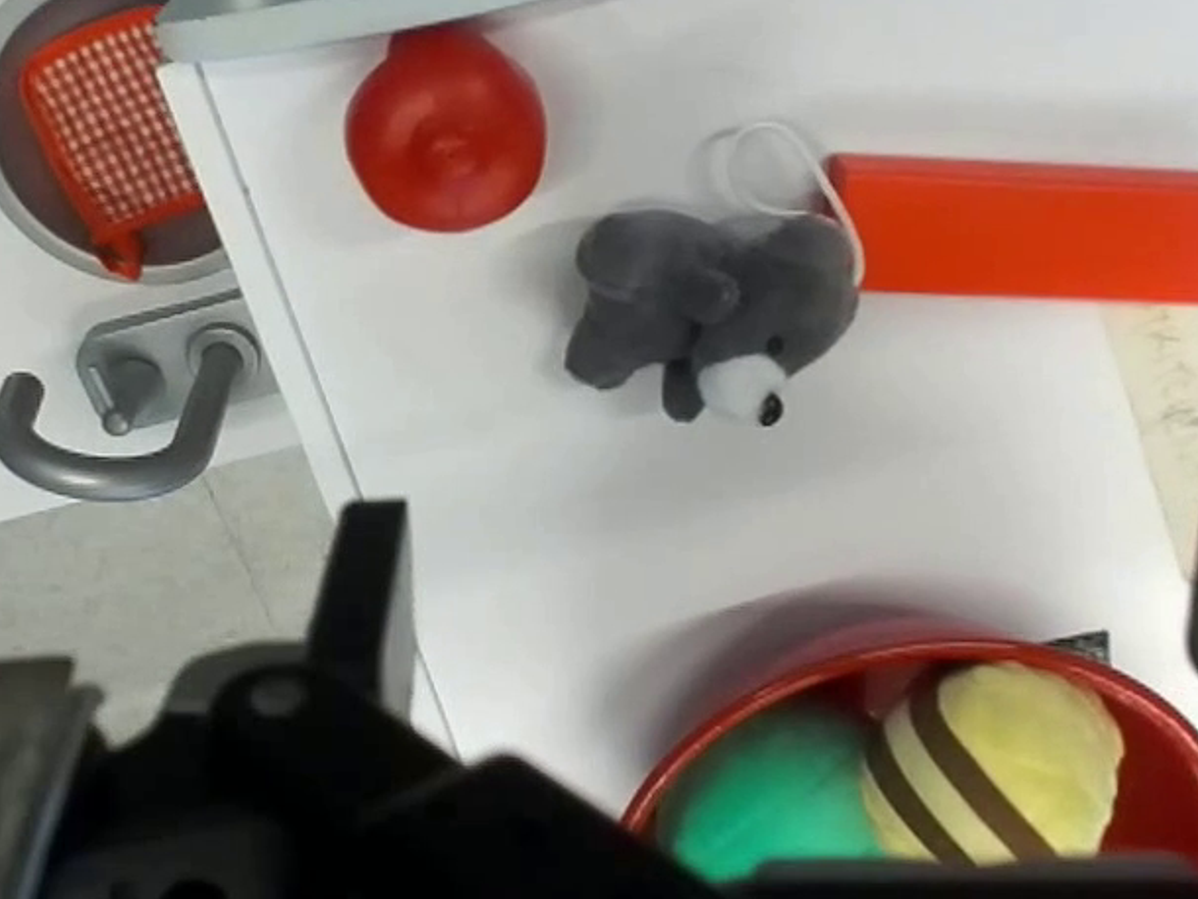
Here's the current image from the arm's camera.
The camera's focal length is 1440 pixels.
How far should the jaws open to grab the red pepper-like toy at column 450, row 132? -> 1.5 inches
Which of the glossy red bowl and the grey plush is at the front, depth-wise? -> the grey plush
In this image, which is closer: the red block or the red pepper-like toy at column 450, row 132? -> the red pepper-like toy
